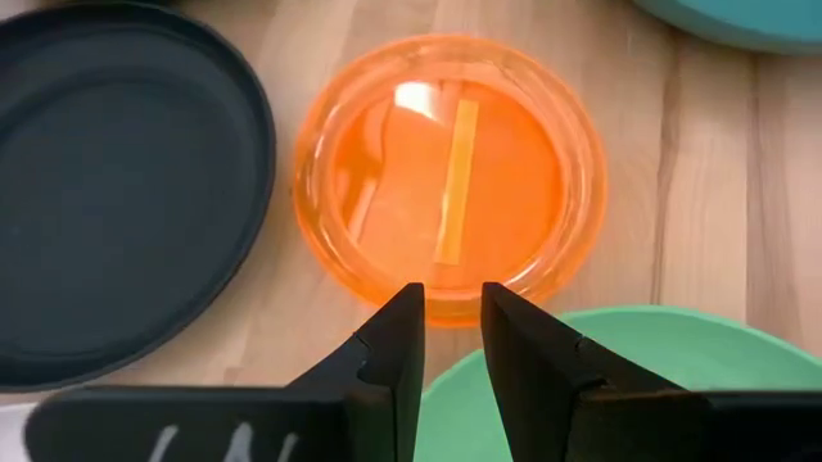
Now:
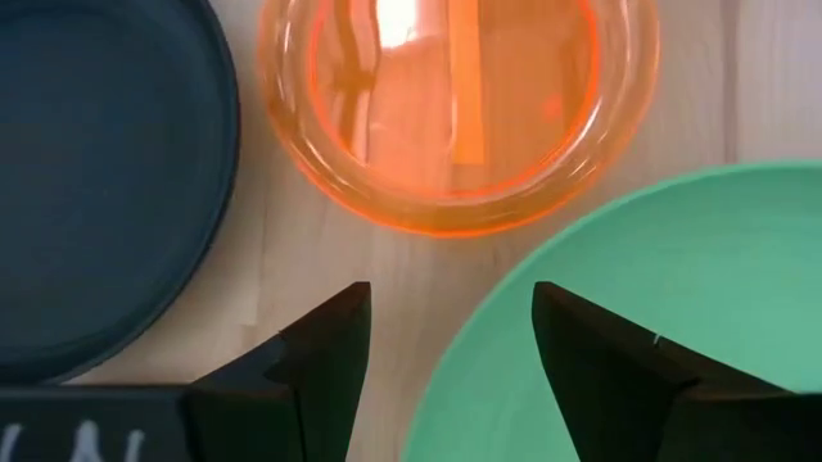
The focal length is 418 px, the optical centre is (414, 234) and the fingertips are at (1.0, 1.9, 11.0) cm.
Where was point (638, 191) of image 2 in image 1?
[579, 312]
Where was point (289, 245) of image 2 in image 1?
[283, 304]
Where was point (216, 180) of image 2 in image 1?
[241, 232]
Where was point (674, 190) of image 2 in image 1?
[607, 316]
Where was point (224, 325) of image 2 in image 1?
[213, 363]
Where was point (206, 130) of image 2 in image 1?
[240, 196]
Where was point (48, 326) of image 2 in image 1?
[58, 335]
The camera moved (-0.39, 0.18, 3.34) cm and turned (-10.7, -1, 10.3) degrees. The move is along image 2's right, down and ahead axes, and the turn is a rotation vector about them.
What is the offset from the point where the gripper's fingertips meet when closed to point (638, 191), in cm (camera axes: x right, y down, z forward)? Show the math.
In image 1: (579, 312)
Lens distortion: small
With the camera's turn undone = (579, 312) rotated by (10.7, 1, -10.3) degrees = (590, 203)
Shift in x = 590 − 638 = -48 px
Pixels from centre = 590 − 414 = 176 px
Depth = (focal length × move right − pixels from centre × move ahead) / shift = (418 × (-0.39) − 176 × 3.34) / (-48) = (-163.02 − 587.84) / (-48) = -750.86 / (-48) = 15.6 cm
Right of the camera = (x − centre x) × depth / focal length = (638 − 414) × 15.6 / 418 = 8.4 cm
Down from the camera = (y − centre y) × depth / focal length = (191 − 234) × 15.6 / 418 = -1.6 cm
From the fingertips = (right, down, depth) − fingertips = (8.4, -1.6, 15.6) − (1.0, 1.9, 11.0) = (7.4, -3.5, 4.6) cm
Would closing now pinch that exact spot? no
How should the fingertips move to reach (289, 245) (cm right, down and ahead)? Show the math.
In image 1: (283, 304)
Lens distortion: small
With the camera's turn undone = (283, 304) rotated by (10.7, 1, -10.3) degrees = (301, 247)
Shift in x = 301 − 289 = 12 px
Pixels from centre = 301 − 414 = -113 px
Depth = (focal length × move right − pixels from centre × move ahead) / shift = (418 × (-0.39) − (-113) × 3.34) / 12 = (-163.02 − (-377.42)) / 12 = 214.4 / 12 = 17.9 cm
Right of the camera = (x − centre x) × depth / focal length = (289 − 414) × 17.9 / 418 = -5.4 cm
Down from the camera = (y − centre y) × depth / focal length = (245 − 234) × 17.9 / 418 = 0.5 cm
From the fingertips = (right, down, depth) − fingertips = (-5.4, 0.5, 17.9) − (1.0, 1.9, 11.0) = (-6.4, -1.4, 6.9) cm
Would closing now pinch that exact spot? no
